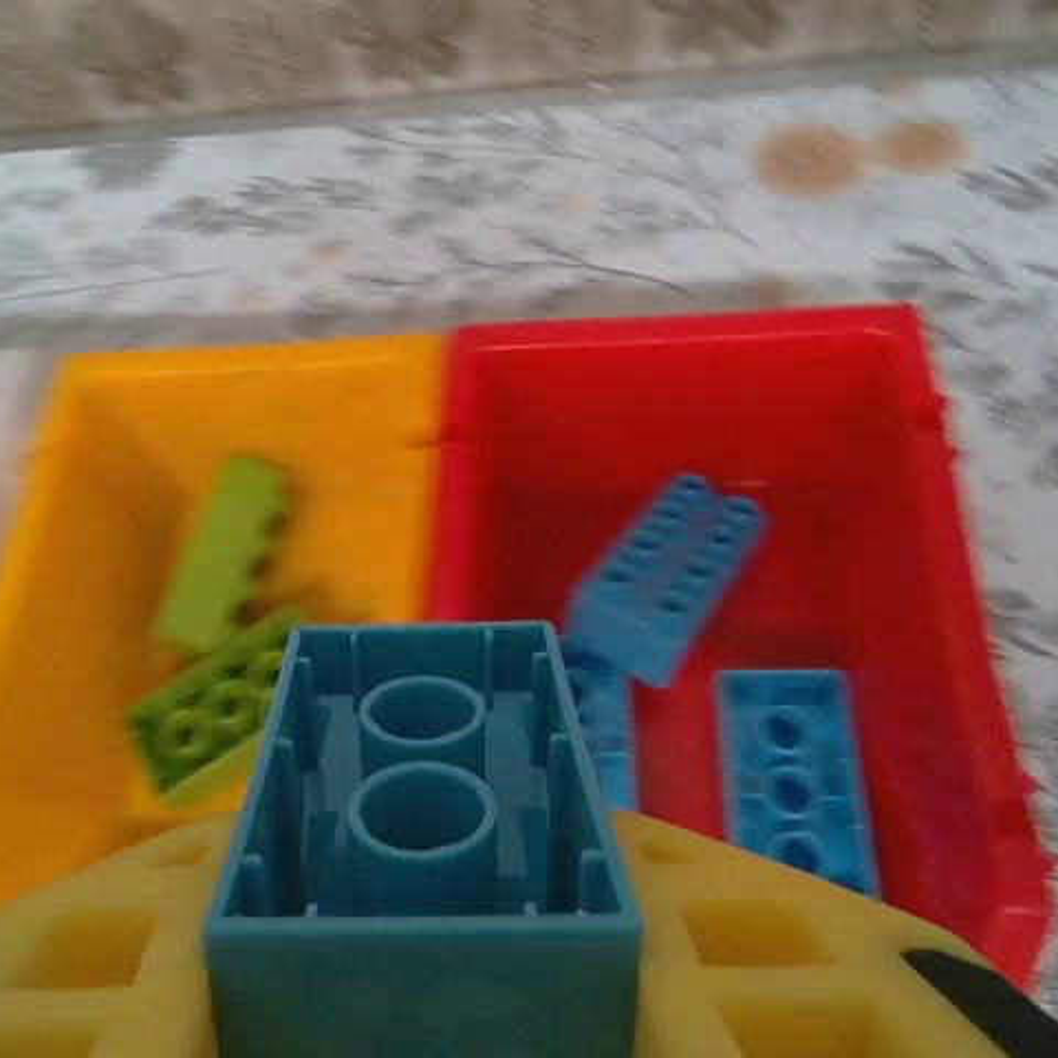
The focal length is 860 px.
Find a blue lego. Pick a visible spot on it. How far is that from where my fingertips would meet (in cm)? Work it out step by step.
Where the fingertips would meet: pixel (422, 856), depth: about 9.3 cm
Blue lego: pixel (422, 898), depth: about 7.0 cm
Forward = object depth - fingertip depth = 7.0 - 9.3 = -2.3 cm
Right of the fingertips: about 0.0 cm
Down from the fingertips: about -0.5 cm
Straight-line distance = sqrt(forward^2 + right^2 + down^2) = sqrt((-2.3)^2 + 0.0^2 + (-0.5)^2) = 2.4 cm
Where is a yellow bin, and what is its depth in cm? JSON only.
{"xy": [40, 787], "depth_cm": 23.5}
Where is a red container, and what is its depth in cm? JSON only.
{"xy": [810, 413], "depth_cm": 23.8}
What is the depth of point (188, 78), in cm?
43.2
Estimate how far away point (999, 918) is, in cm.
15.8
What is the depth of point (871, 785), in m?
0.217
